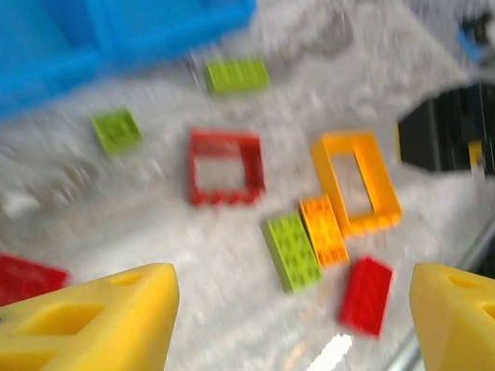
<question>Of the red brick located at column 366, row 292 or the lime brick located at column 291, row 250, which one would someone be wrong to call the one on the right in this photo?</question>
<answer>The lime brick.</answer>
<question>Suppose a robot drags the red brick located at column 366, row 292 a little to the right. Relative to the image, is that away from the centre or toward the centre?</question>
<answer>Away from the centre.</answer>
